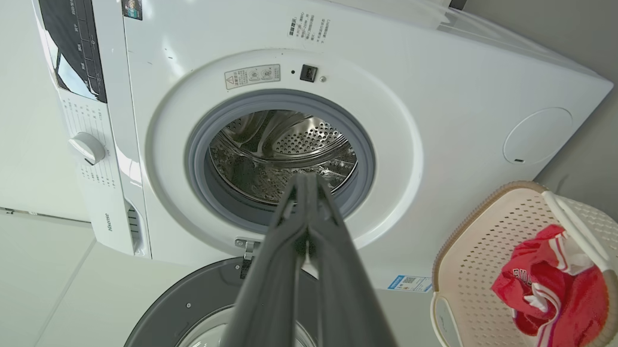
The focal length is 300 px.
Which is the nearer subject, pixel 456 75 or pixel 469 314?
pixel 456 75

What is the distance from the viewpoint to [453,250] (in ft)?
1.918

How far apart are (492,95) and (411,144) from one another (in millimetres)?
136

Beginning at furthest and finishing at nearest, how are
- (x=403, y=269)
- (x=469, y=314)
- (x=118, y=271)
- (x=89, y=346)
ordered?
(x=118, y=271)
(x=89, y=346)
(x=403, y=269)
(x=469, y=314)

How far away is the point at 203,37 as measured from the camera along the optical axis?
366 mm

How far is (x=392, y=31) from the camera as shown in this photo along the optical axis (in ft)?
1.212

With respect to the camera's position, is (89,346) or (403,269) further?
(89,346)

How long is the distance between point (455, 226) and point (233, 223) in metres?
0.467

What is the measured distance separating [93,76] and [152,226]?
316 millimetres

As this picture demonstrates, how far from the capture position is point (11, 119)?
1006 millimetres

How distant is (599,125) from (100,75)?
785 mm

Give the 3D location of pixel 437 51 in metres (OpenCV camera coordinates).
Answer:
(0.169, -0.161, 0.388)

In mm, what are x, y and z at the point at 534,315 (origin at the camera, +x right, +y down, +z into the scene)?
(350, 220, 460)

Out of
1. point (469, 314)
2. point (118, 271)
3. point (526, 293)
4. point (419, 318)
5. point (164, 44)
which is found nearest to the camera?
point (164, 44)

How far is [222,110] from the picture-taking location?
454mm

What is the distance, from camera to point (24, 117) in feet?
3.290

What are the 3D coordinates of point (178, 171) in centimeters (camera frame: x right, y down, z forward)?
(-23.9, -0.4, 53.2)

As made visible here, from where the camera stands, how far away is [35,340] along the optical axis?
0.993 meters

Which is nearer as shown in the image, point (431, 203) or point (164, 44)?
point (164, 44)

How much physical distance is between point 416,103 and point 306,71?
16.8 centimetres

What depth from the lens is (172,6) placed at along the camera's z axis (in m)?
0.343

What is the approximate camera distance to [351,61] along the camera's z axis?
15.41 inches

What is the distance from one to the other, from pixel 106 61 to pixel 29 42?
30.63 inches
